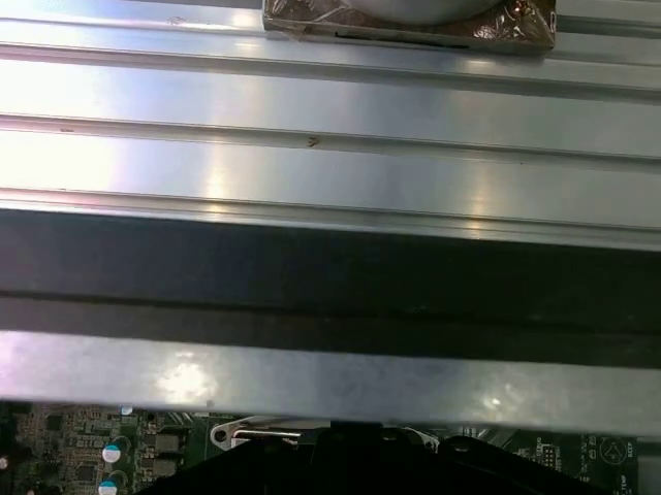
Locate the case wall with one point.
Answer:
(331, 279)

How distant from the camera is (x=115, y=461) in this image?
0.17 metres

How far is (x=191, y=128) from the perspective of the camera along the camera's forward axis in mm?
223

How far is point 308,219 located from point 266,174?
0.03 meters

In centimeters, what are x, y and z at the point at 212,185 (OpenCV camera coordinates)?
(-6.2, -3.6, 21.9)

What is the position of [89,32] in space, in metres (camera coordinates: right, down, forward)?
(-0.132, -0.122, 0.225)

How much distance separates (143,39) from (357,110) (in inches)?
4.95

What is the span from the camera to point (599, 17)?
0.23m

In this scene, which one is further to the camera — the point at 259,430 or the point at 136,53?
the point at 136,53

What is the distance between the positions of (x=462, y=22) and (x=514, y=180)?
0.298ft

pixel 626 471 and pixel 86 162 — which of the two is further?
pixel 86 162

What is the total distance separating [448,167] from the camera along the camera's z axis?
0.738 ft

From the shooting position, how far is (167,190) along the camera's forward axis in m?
0.22

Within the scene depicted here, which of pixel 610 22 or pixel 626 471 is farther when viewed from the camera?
pixel 610 22

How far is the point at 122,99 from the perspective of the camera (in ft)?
0.73

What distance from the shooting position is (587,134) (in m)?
0.23

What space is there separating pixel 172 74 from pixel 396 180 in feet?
0.45

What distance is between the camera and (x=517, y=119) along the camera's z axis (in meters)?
0.23
